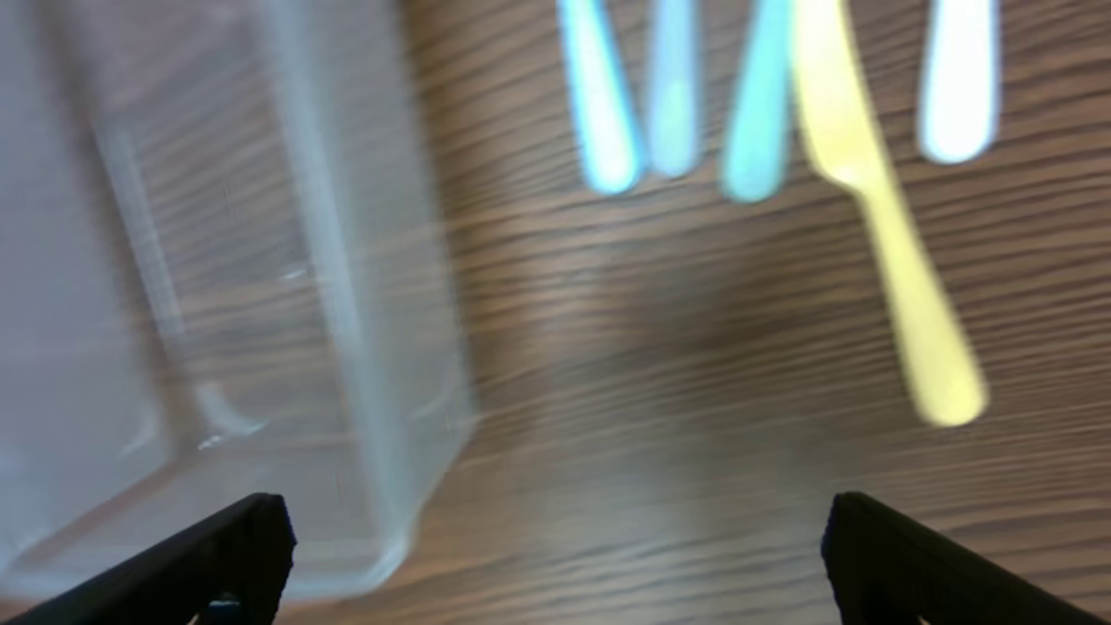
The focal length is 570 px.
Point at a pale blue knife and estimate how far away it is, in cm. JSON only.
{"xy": [754, 150], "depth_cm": 20.8}
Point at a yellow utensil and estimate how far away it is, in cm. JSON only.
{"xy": [842, 139], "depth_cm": 20.2}
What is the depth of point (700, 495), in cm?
24.5
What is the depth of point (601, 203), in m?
0.23
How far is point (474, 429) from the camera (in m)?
0.26
